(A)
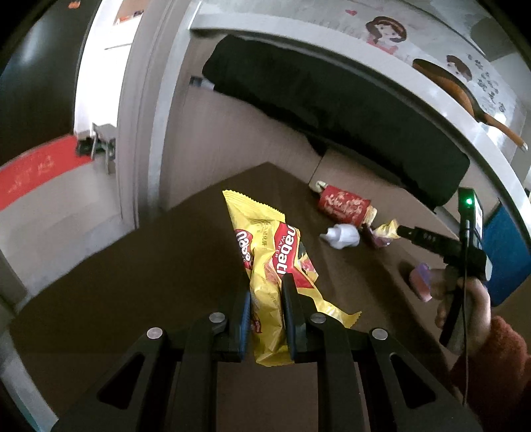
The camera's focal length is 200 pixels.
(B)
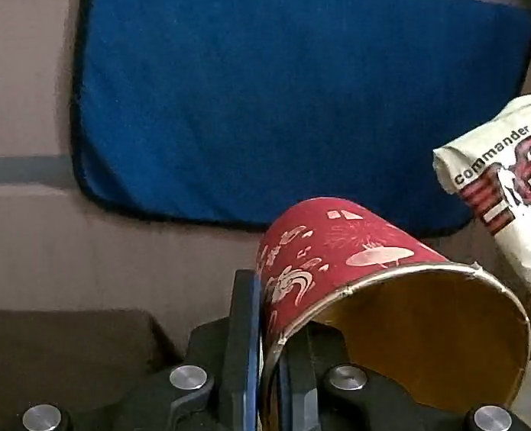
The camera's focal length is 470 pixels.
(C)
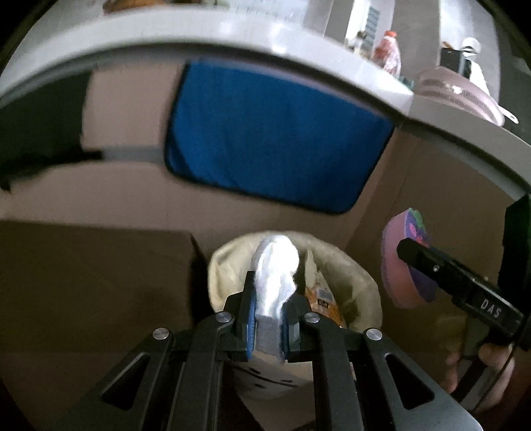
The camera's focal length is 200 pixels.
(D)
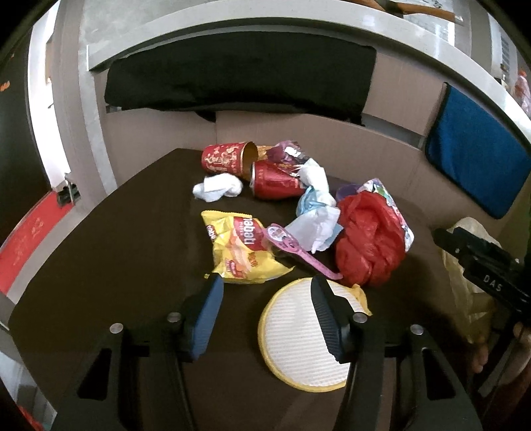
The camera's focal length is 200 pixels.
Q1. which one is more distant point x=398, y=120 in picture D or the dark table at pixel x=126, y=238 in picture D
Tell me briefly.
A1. Probably point x=398, y=120 in picture D.

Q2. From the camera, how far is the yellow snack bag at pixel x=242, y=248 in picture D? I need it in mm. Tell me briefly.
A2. 208 millimetres or so.

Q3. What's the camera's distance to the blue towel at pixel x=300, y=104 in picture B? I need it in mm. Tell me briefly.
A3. Roughly 336 millimetres from the viewpoint.

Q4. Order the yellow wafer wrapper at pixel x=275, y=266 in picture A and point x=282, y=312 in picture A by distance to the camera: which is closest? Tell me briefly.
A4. Point x=282, y=312 in picture A is the nearer one.

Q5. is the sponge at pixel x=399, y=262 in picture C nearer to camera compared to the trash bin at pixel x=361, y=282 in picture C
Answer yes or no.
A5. Yes.

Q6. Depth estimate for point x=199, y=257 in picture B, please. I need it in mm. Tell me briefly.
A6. 390 millimetres or so.

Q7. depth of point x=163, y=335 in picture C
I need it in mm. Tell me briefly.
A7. The depth is 61 millimetres.

